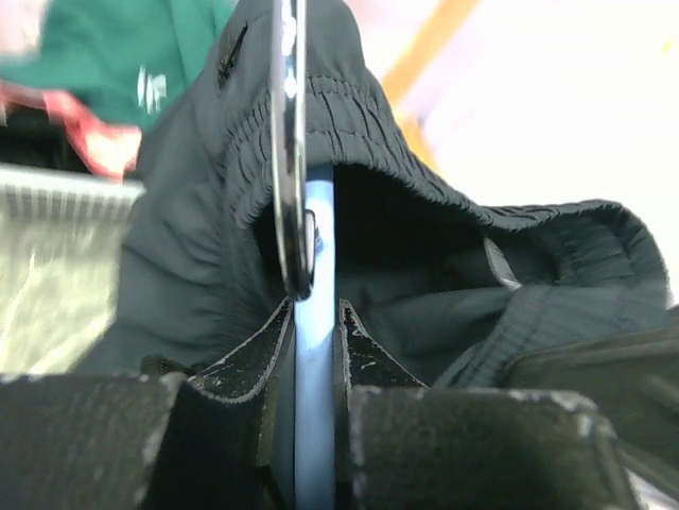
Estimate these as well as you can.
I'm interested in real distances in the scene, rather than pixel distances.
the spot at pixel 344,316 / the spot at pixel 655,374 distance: 8.2 centimeters
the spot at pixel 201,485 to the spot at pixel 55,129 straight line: 39.8 centimeters
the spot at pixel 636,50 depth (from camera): 63.6 centimeters
